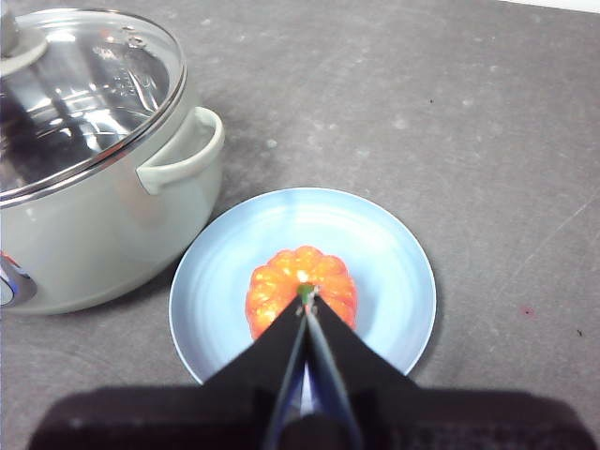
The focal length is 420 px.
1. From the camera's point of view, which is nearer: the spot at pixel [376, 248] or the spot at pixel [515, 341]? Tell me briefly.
The spot at pixel [515, 341] is closer to the camera.
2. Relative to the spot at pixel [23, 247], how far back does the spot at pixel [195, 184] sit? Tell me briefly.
About 0.051m further away.
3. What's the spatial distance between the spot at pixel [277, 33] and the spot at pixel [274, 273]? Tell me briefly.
0.448m
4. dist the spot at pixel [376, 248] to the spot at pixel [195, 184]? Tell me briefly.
Approximately 0.158m.
